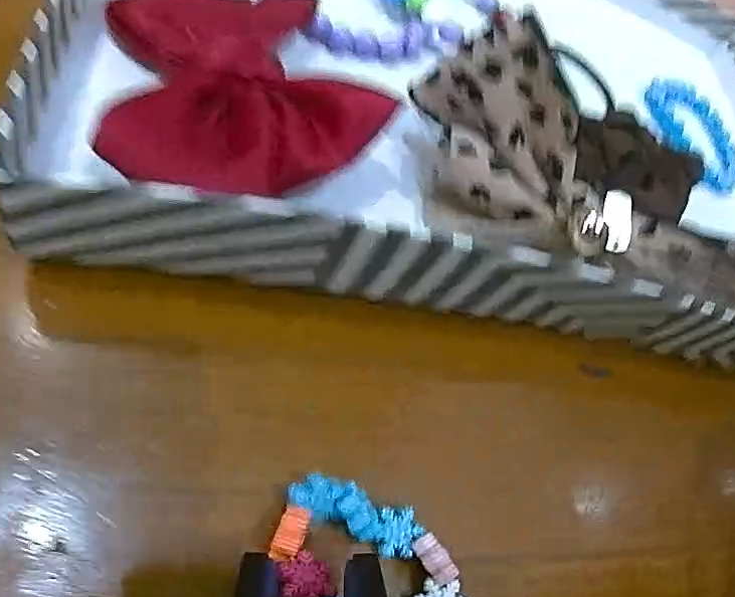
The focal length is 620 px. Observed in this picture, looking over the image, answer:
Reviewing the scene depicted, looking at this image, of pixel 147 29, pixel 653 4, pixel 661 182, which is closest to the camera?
pixel 147 29

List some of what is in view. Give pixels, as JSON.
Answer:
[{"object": "multicolour flower bracelet", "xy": [365, 525]}]

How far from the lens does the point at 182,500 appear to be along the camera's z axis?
0.131 metres

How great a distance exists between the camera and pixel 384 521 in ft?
0.456

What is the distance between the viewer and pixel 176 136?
5.46 inches

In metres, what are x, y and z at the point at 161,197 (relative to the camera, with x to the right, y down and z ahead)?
(-0.042, -0.022, 0.121)

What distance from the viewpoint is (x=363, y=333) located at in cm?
16.6

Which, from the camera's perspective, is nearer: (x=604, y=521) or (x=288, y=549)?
(x=288, y=549)

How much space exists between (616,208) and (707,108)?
159 millimetres

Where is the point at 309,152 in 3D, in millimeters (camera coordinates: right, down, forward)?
(-15, -39, 159)

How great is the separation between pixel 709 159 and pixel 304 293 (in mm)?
227

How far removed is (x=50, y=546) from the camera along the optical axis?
11.6 cm

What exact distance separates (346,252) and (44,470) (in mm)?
86

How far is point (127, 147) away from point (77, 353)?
0.169 feet

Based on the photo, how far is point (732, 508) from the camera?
18.2 cm

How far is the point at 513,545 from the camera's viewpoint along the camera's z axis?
0.150 m

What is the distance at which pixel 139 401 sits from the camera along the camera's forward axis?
0.454ft

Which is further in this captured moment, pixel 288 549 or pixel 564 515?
pixel 564 515
